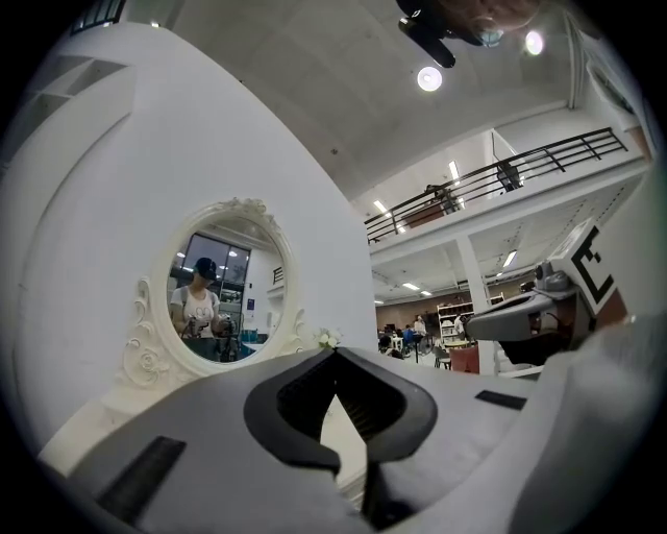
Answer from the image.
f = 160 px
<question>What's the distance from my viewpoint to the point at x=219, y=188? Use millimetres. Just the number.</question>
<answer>525</answer>
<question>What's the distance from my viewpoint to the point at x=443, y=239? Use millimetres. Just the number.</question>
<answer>2671</answer>
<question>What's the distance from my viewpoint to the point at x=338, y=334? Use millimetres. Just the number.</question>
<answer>724</answer>
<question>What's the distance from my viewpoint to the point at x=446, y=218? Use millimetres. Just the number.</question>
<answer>2644</answer>
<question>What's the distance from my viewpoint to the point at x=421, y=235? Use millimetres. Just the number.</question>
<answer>2988</answer>
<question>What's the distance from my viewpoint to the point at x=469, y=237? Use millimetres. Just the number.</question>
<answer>2374</answer>
